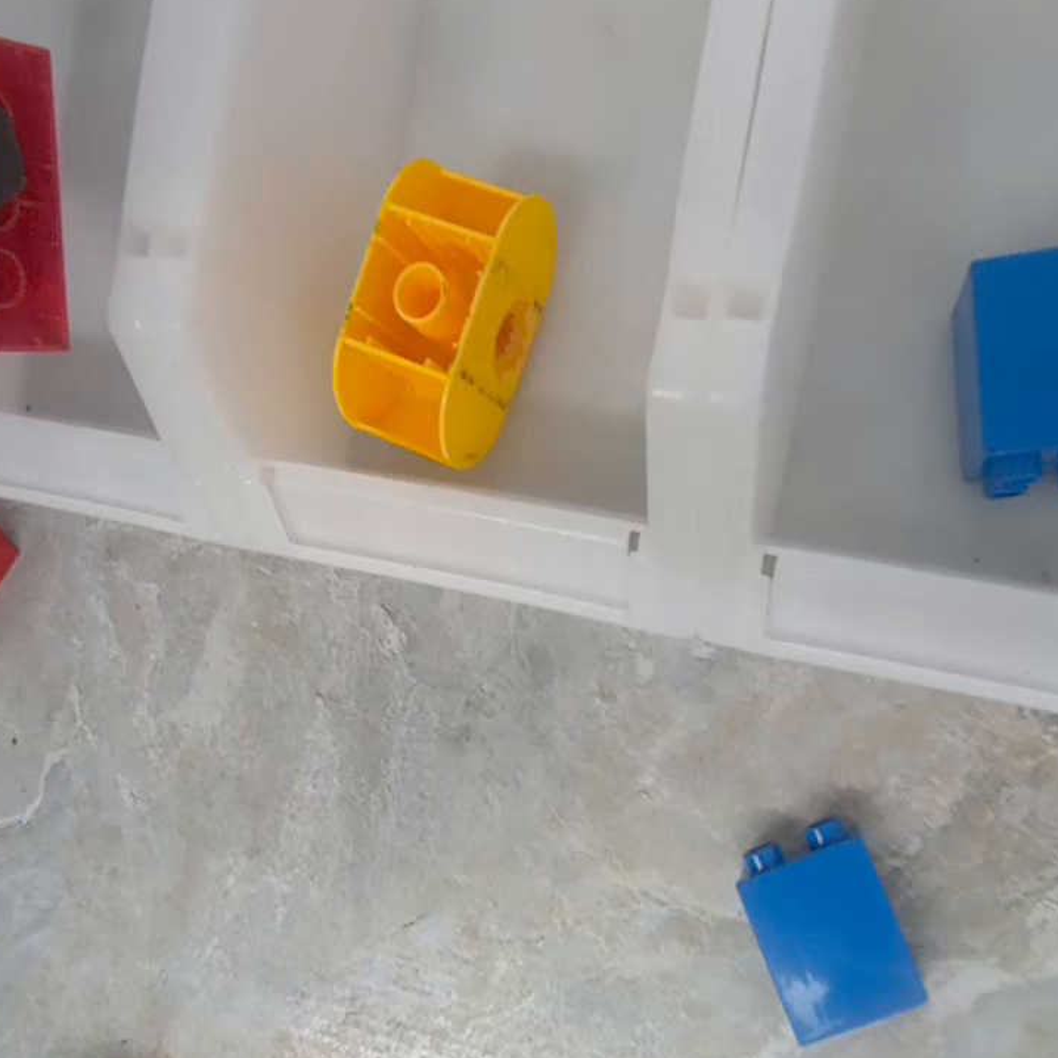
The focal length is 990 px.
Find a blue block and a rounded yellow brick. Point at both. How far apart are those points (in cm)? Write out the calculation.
Blue block: pixel (1055, 362), depth ≈ 20.0 cm
Rounded yellow brick: pixel (443, 313), depth ≈ 22.9 cm
Offset across the image ≈ 12.9 cm
Depth offset = 22.9 - 20.0 = 2.9 cm
Distance = √(offset across the image² + depth offset²) = √(12.9² + 2.9²) = 13.2 cm
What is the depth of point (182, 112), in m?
0.21
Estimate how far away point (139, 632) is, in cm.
30.5
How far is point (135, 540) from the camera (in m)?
0.31
